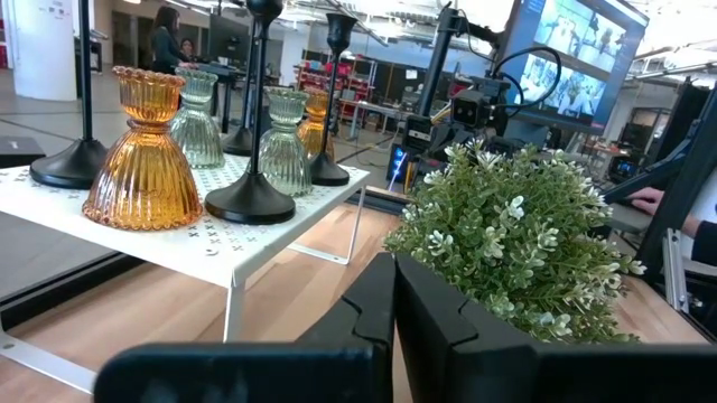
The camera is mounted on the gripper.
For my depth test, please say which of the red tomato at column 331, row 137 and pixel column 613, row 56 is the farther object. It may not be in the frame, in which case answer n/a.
n/a
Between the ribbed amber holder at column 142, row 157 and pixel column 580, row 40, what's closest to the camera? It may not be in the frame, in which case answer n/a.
Pretty sure it's the ribbed amber holder at column 142, row 157.
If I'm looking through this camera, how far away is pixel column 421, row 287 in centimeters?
Around 8.2 centimeters.
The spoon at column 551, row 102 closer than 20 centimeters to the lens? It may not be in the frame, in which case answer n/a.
n/a
